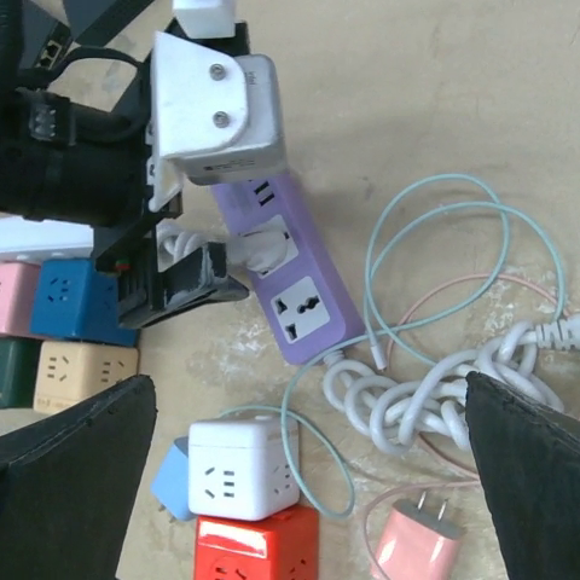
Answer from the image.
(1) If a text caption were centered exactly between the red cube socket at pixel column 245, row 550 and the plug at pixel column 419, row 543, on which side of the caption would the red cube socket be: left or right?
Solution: left
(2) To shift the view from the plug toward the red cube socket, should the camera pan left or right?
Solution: left
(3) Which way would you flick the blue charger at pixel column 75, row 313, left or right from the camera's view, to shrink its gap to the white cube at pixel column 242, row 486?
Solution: right
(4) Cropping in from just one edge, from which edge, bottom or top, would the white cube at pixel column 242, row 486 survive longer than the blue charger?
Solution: top
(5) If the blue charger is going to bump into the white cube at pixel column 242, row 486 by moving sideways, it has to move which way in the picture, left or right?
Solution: right
